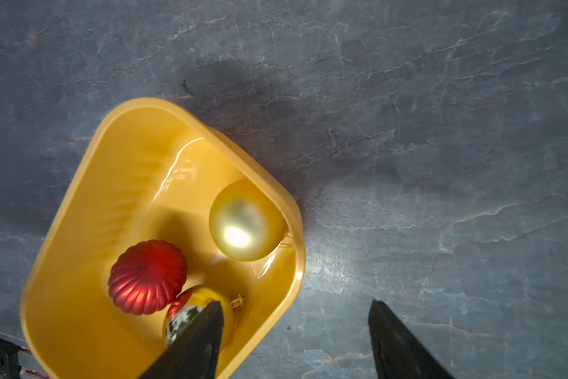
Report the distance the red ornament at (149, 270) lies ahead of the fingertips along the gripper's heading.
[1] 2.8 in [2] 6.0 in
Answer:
1
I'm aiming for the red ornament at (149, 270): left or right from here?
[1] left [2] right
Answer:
1
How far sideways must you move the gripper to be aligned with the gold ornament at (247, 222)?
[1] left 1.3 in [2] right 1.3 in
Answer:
1
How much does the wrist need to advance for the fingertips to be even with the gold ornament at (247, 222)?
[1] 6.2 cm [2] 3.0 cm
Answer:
1
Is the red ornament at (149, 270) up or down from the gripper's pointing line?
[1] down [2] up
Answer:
1
